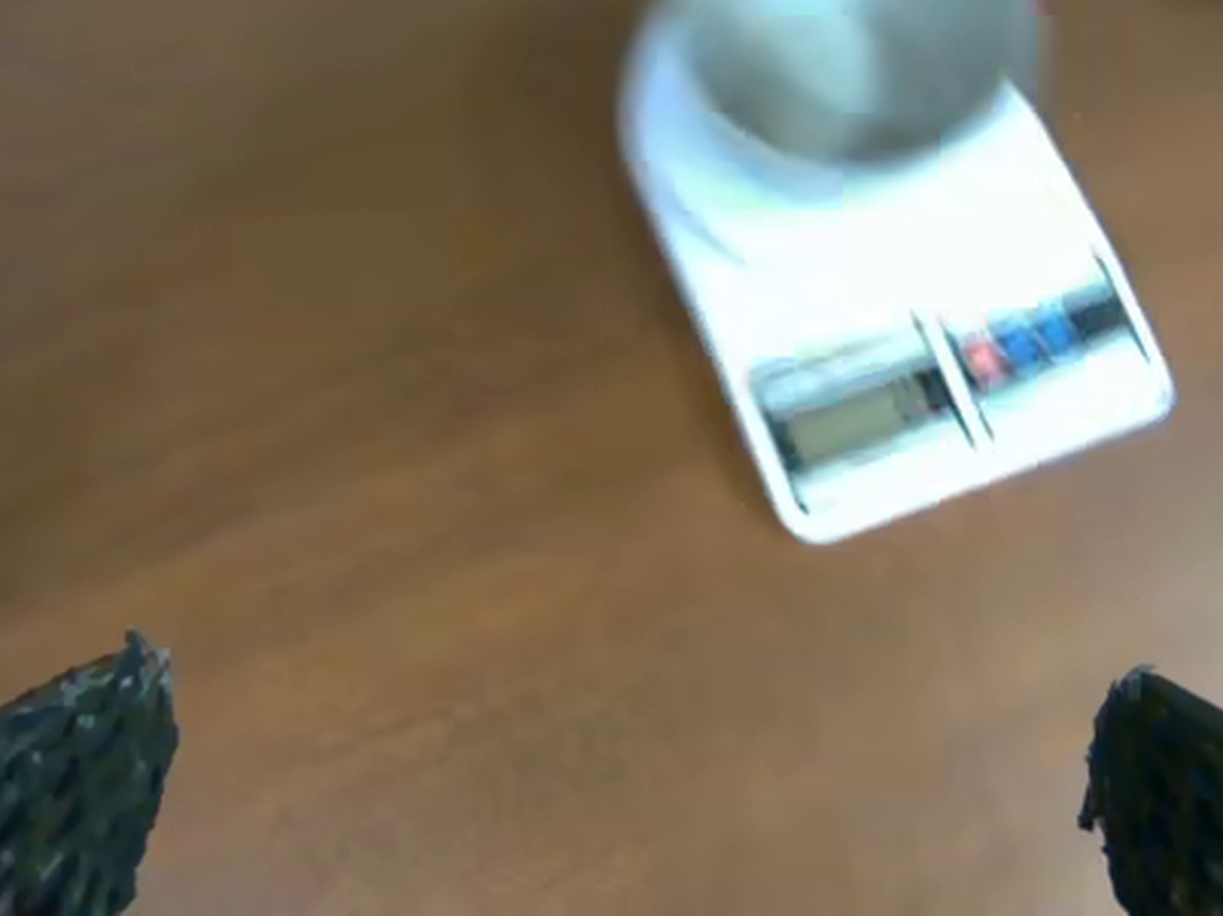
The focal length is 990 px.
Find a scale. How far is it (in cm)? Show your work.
Pixel: (914, 308)
Edges: (692, 312), (1058, 154)
Apparent size = √((1058 - 692)² + (312 - 154)²) = 399 px
Real size ≈ 15.4 cm
Depth = focal length × real size / apparent size = 990 × 15.4 / 399 = 38.2 cm
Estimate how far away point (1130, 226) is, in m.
0.394
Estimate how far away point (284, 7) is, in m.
0.432
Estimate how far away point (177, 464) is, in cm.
36.8
